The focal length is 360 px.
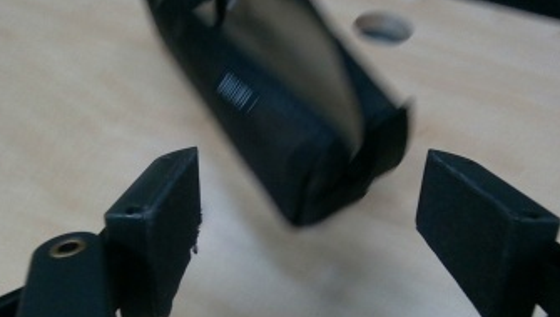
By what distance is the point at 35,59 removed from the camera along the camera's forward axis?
0.28 metres

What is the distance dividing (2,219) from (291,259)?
15.6 centimetres

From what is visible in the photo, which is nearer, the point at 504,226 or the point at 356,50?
the point at 504,226

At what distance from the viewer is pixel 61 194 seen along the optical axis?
201mm

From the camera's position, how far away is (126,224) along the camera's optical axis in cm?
6.8

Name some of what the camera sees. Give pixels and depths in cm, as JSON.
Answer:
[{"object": "pouch", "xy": [280, 109], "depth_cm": 15.3}]

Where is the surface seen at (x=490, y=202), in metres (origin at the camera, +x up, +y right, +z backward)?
(-0.009, 0.043, -0.075)

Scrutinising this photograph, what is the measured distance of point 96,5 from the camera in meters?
0.33

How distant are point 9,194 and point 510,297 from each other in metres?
0.24

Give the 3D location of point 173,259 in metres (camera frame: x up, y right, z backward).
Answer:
(-0.022, -0.024, -0.080)

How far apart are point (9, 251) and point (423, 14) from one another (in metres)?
0.35

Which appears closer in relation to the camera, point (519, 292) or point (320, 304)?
point (519, 292)

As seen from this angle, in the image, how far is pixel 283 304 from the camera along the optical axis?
16.8 cm

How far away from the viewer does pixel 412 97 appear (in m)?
0.26

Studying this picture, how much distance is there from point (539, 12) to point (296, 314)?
1.83 m

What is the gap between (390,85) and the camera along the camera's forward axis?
0.27m

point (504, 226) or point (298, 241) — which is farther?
point (298, 241)

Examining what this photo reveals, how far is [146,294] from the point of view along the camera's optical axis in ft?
0.23
